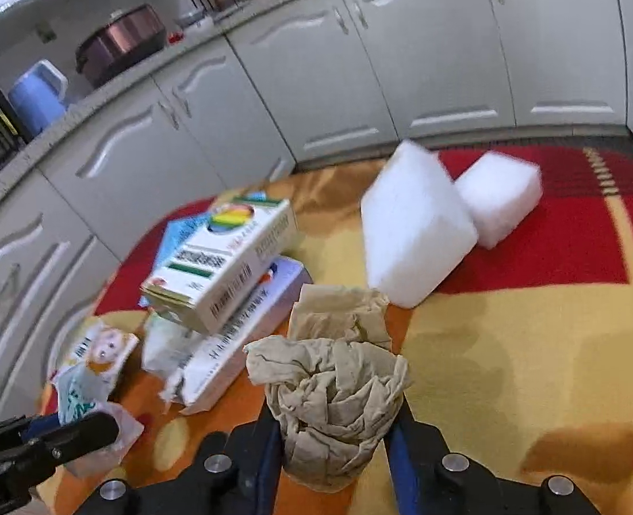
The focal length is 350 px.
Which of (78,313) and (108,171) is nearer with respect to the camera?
(78,313)

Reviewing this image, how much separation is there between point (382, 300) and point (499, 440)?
0.079 meters

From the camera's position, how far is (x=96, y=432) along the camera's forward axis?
141 mm

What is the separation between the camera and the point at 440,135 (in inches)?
49.18

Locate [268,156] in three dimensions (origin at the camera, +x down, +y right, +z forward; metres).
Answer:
(-0.397, -0.188, 1.347)

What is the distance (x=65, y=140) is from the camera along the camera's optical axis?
2.038 feet

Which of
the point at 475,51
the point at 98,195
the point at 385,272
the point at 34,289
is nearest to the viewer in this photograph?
the point at 385,272

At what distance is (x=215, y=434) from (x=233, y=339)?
5.8 centimetres

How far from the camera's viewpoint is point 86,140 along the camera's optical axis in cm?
67.1

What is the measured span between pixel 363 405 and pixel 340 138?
1398 millimetres

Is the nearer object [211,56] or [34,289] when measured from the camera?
[34,289]

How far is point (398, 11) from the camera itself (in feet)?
3.077

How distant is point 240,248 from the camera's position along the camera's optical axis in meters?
0.209

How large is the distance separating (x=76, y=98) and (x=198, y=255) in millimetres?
1181

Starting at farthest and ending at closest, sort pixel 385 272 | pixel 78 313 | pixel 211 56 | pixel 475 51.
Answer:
pixel 211 56 → pixel 475 51 → pixel 78 313 → pixel 385 272

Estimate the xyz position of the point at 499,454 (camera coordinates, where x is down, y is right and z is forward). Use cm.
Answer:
(7.8, 7.5, 11.4)

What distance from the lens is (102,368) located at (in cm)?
23.8

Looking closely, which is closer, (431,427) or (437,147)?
(431,427)

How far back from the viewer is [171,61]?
90.9cm

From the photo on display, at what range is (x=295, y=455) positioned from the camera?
9.0 centimetres

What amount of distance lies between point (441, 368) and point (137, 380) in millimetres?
227

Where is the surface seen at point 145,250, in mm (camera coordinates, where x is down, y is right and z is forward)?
(-15, -221, 422)

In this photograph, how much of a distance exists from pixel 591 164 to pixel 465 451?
22.9 cm
